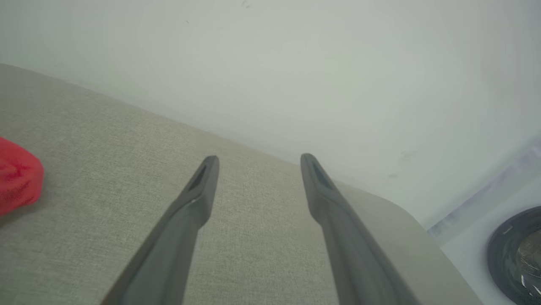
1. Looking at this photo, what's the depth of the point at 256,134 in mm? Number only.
635
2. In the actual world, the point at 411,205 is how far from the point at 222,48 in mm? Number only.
1019
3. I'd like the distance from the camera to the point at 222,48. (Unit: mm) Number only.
502
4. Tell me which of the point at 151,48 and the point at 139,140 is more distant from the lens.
point at 151,48
